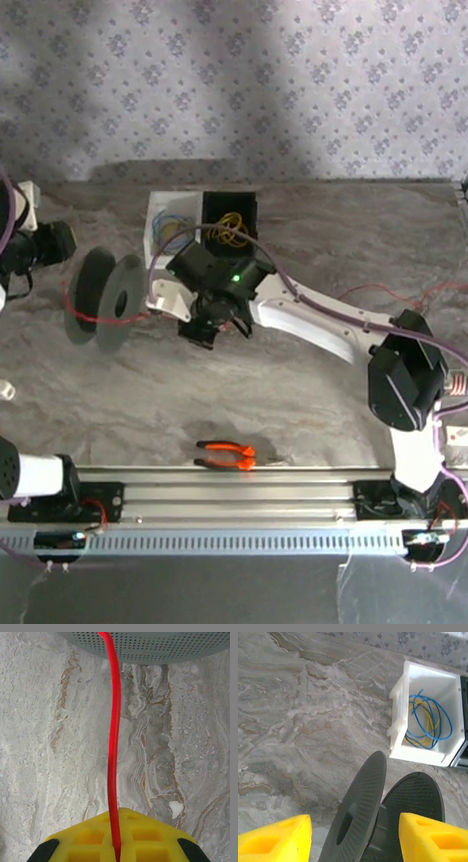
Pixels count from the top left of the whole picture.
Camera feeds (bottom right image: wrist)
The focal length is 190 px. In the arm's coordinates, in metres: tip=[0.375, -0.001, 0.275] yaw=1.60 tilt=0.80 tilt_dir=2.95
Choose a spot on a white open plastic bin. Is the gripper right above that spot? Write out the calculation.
White open plastic bin: at (398, 706)
Spot straight below the gripper: (322, 819)
Error right in the image ≈ 0.135 m
Error up in the image ≈ 0.207 m
Image right, in the arm's axes = (cos(yaw), sin(yaw)) = (cos(1.60), sin(1.60)) = (-0.029, 1.000)
Image up, in the arm's axes = (-sin(yaw), cos(yaw)) = (-1.000, -0.029)
Move = error right * image right + error up * image up = 0.135 * (-0.029, 1.000) + 0.207 * (-1.000, -0.029) = (-0.211, 0.129) m
New position = tip + move = (0.375, -0.001) + (-0.211, 0.129) = (0.164, 0.128) m
Distance to move = sqrt((-0.211)^2 + 0.129^2) = 0.247 m
Lined up (within 0.02 m)? 0.247 >= 0.02, so no
